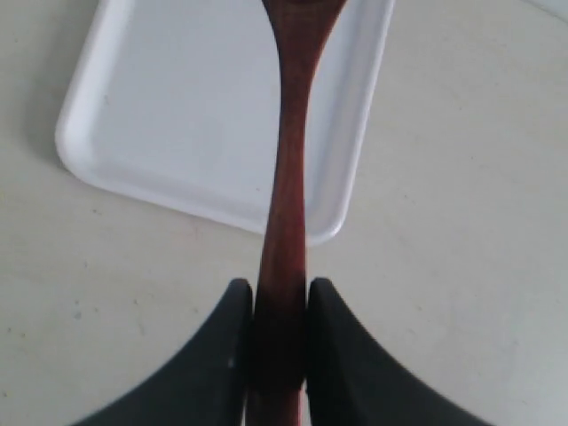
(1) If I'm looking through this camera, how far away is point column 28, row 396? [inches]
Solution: 10.3 in.
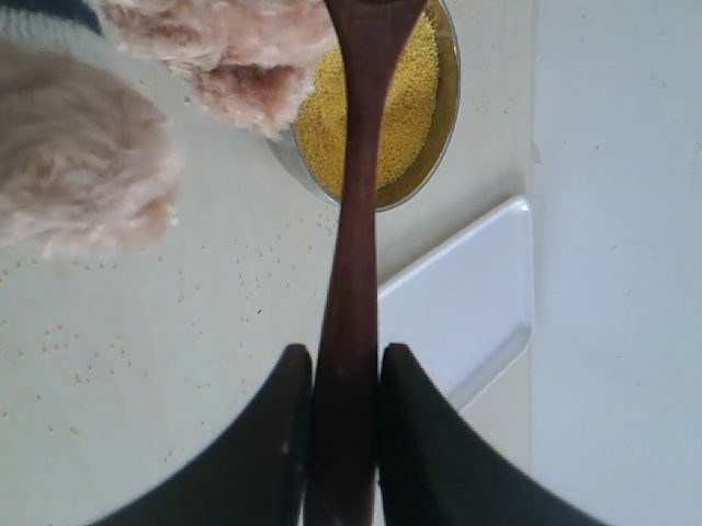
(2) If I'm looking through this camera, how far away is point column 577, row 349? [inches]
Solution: 24.1 in.
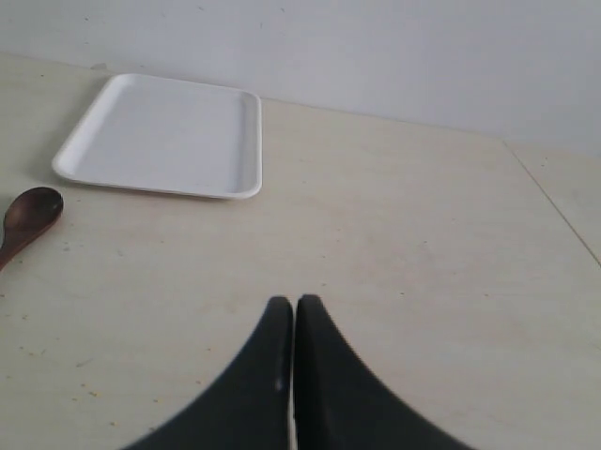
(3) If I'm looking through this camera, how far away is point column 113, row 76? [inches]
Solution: 23.9 in.
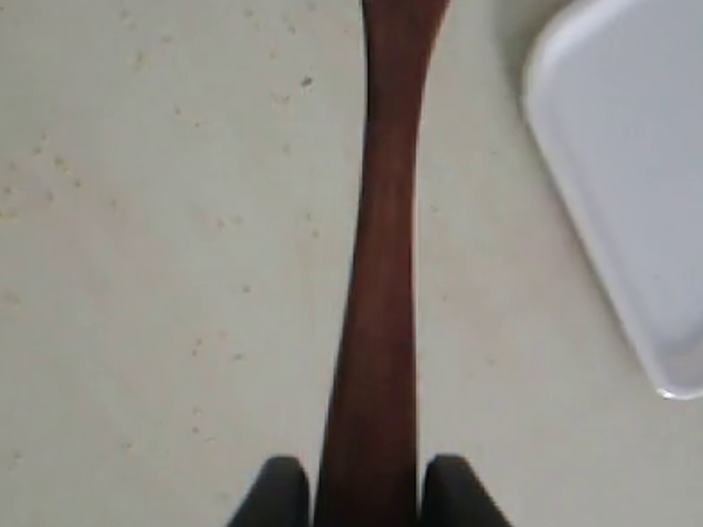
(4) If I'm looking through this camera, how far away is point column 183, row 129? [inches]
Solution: 12.2 in.
